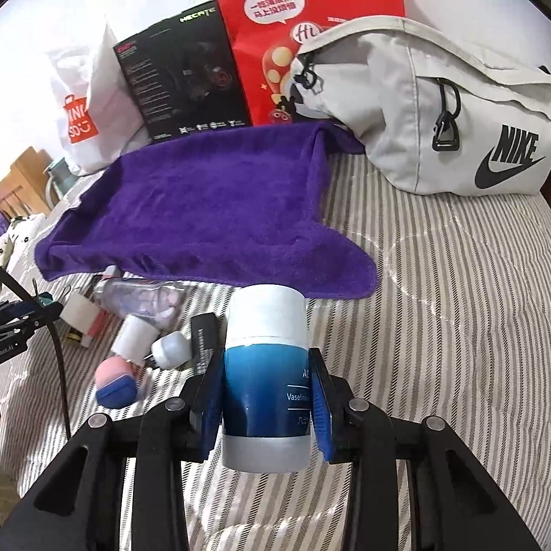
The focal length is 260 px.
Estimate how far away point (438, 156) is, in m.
0.172
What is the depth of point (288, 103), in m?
0.290
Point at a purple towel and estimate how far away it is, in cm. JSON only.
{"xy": [202, 212], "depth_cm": 25.9}
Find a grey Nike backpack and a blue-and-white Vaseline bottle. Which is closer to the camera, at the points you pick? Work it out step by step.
Grey Nike backpack: pixel (452, 114), depth: about 13.9 cm
Blue-and-white Vaseline bottle: pixel (266, 372), depth: about 9.2 cm
Depths: 9.2 < 13.9
Answer: blue-and-white Vaseline bottle
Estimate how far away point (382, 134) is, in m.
0.204
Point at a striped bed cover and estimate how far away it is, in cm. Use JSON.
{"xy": [452, 318], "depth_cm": 15.5}
